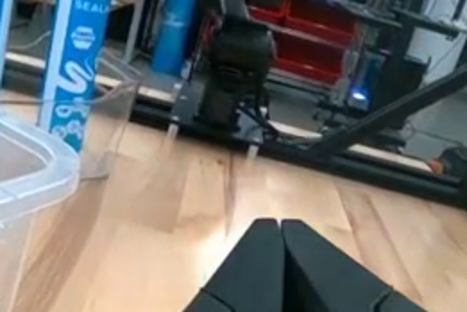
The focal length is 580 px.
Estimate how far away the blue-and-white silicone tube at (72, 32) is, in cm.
49.7
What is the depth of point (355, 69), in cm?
464.2
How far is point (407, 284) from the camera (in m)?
0.530
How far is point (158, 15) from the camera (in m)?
4.523
